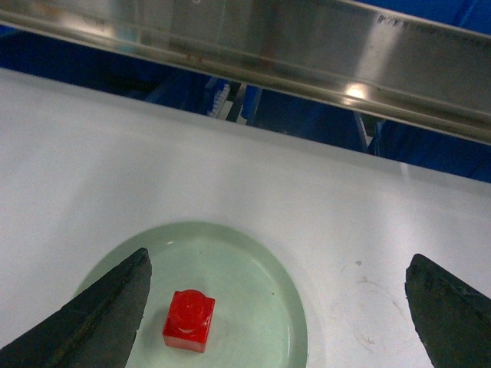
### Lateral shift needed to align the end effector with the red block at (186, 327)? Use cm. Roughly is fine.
left: 5

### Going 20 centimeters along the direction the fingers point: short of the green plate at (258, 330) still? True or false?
false

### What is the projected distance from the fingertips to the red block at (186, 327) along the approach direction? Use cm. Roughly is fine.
5

